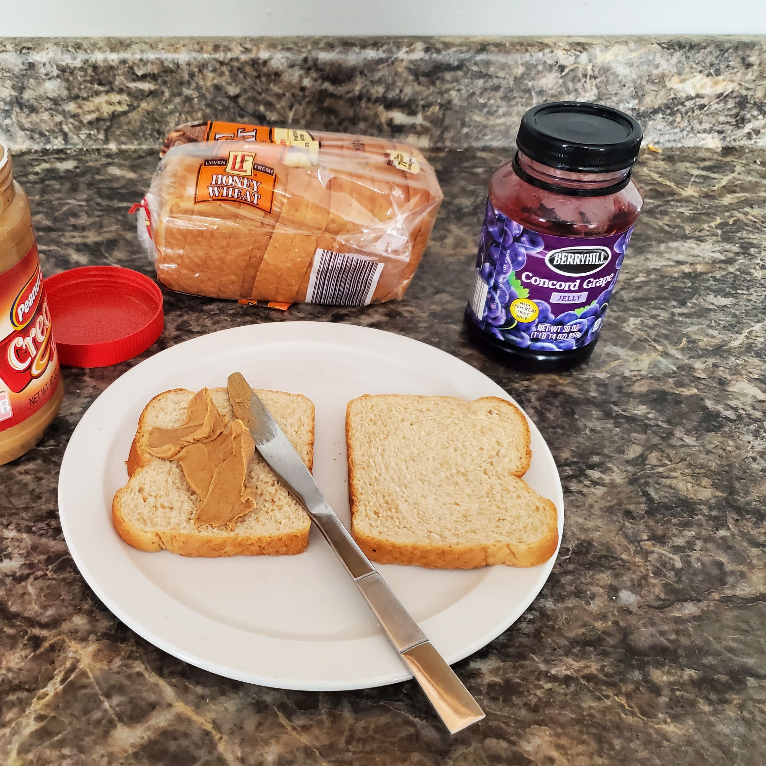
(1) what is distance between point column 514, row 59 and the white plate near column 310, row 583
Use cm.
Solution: 50.5 centimeters
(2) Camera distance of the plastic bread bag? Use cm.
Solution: 62.5 centimeters
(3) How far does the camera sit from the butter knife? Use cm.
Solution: 47.1 centimeters
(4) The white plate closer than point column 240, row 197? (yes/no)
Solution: Yes
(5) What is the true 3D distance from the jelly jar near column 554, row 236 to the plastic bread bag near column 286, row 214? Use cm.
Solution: 17.4 centimeters
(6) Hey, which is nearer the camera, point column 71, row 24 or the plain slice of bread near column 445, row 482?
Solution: The plain slice of bread near column 445, row 482
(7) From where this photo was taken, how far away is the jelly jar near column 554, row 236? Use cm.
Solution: 53.8 centimeters
